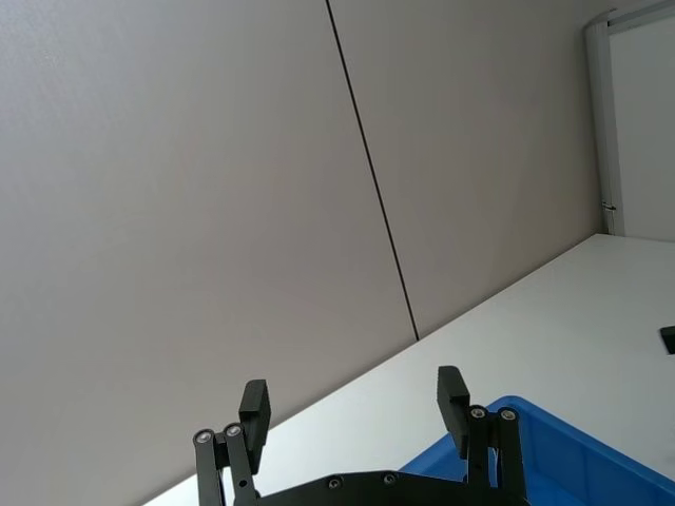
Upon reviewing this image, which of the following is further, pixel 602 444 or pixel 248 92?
pixel 248 92

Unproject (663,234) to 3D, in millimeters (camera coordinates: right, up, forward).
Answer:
(559, 35, 702)

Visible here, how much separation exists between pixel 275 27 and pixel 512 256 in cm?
51.8

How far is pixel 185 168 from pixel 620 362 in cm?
54.4

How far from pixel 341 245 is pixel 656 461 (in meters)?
0.394

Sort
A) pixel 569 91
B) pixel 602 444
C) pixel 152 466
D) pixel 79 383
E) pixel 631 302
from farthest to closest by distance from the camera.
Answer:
pixel 569 91, pixel 631 302, pixel 152 466, pixel 79 383, pixel 602 444

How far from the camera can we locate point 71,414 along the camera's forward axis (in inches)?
17.82

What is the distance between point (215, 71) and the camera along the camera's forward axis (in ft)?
1.505

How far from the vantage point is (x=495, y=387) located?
0.490 metres

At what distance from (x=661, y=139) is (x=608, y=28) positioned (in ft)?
0.647

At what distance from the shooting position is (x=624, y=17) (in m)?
0.636

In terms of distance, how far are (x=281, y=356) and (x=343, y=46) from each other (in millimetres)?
408

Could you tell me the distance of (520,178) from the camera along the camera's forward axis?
2.273 ft

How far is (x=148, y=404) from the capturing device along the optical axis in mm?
488

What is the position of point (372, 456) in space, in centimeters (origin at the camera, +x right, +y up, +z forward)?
(3.9, -21.7, 44.3)

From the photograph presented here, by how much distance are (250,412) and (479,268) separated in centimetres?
59.4

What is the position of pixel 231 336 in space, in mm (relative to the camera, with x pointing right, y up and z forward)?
(-131, -103, 520)

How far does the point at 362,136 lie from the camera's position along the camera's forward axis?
55.4 centimetres

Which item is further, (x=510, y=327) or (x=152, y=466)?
(x=510, y=327)

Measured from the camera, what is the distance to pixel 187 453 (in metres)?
0.517

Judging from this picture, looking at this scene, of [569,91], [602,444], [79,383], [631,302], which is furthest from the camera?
[569,91]

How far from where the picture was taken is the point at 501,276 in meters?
0.714

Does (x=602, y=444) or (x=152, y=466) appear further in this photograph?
(x=152, y=466)
